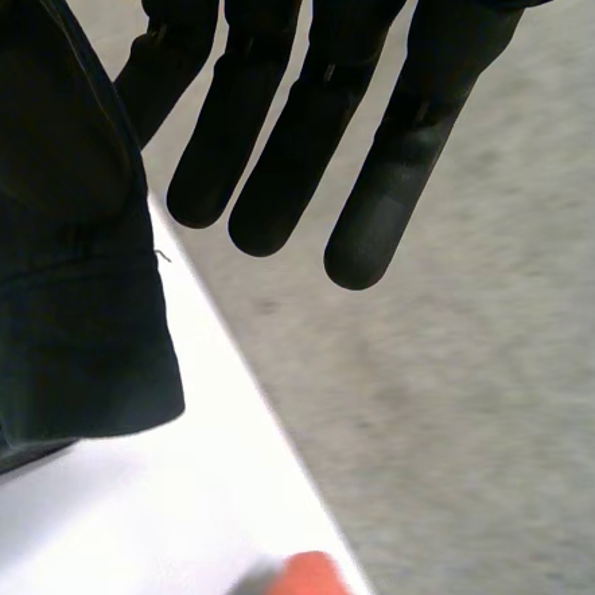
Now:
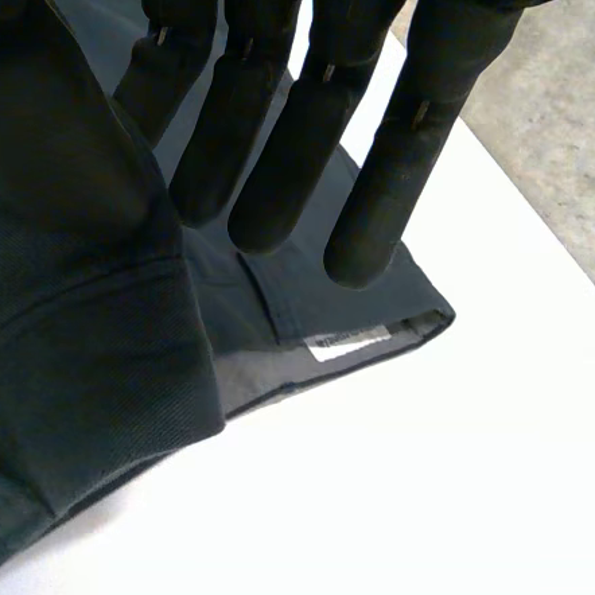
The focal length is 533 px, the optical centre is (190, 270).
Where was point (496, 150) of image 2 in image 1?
[201, 269]
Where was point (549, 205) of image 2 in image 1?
[234, 319]
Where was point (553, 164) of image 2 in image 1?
[238, 287]
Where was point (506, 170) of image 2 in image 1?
[208, 286]
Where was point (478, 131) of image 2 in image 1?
[191, 251]
